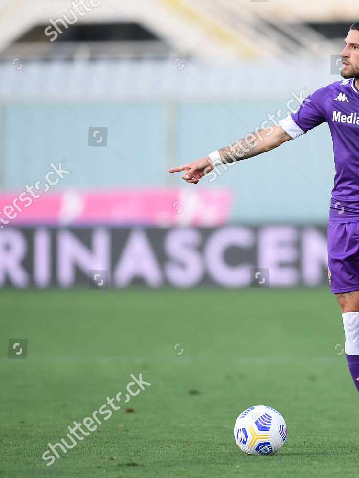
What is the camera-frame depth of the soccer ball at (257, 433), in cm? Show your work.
Edge pixels: (233, 430), (287, 430)
Physical span across the line of sight ≈ 28.8 cm
Span in pixels = 287 − 233 = 54 px
Focal length ≈ 1860 px
Depth = focal length × physical span ÷ span in pixels = 1860 × 28.8 ÷ 54 = 992.0 cm
